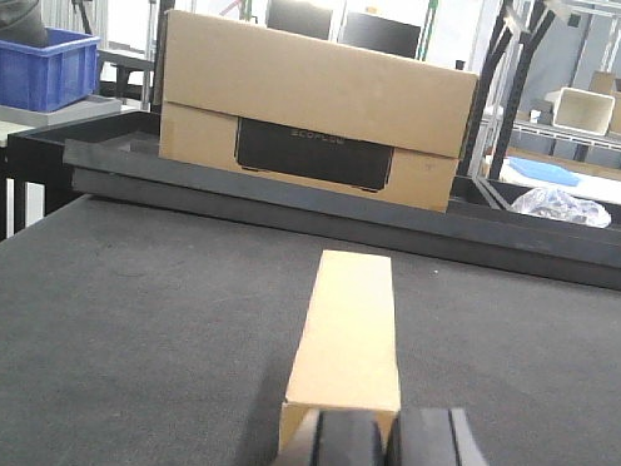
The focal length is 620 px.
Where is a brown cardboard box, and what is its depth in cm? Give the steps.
Position in the image: (261, 100)
Edge pixels: (164, 82), (460, 141)
Size in the image = √((460 − 164)² + (141 − 82)²) = 302 px
Actual size ≈ 46.1 cm
Depth = focal length × actual size ÷ size in the image = 620 × 46.1 ÷ 302 = 94.6 cm
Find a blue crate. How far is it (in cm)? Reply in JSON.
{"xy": [30, 78], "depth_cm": 151.8}
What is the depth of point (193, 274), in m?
0.78
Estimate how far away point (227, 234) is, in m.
0.94
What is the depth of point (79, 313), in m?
0.63
